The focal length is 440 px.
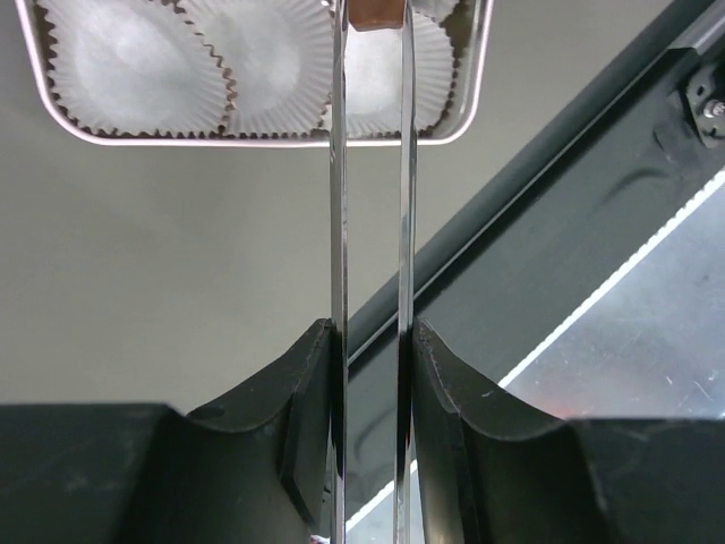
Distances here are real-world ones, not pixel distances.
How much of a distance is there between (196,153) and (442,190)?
152 mm

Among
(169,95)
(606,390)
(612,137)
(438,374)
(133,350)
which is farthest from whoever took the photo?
(606,390)

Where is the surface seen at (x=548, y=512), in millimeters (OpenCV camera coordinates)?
(14, 18, 33)

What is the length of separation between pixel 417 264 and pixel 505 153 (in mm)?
96

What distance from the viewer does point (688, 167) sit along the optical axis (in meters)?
0.35

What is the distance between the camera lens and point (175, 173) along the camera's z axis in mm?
234

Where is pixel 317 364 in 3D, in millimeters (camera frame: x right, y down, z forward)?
(-12, 22, 104)

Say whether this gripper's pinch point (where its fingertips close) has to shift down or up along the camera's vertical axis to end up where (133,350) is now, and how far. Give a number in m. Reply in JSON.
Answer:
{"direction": "down", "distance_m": 0.029}

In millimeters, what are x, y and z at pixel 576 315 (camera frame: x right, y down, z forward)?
(182, 38, 386)

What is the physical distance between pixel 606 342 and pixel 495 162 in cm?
23.1

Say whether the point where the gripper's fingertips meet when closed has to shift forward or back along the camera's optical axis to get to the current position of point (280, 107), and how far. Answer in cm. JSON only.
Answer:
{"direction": "forward", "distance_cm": 5.9}

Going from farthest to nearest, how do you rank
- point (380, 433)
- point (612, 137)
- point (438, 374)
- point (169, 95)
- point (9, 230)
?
point (380, 433), point (612, 137), point (9, 230), point (169, 95), point (438, 374)

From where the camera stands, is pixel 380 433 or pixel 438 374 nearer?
pixel 438 374

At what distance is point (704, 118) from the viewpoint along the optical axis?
333 millimetres

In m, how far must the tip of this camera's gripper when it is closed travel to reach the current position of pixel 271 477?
0.10

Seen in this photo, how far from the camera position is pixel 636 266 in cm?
38.4

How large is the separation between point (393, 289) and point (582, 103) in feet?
0.60

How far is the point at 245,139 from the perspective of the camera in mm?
197

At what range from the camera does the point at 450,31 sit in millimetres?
214

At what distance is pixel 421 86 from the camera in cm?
23.1

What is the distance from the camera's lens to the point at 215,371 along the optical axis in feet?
0.97

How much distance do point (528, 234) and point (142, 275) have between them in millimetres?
264

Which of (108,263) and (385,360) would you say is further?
(385,360)

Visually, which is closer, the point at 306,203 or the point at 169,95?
the point at 169,95

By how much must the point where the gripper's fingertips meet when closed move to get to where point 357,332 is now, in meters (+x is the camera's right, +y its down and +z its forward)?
(-0.009, 0.025, 0.178)

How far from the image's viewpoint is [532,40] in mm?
267

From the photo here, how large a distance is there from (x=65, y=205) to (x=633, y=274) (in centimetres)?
42.4
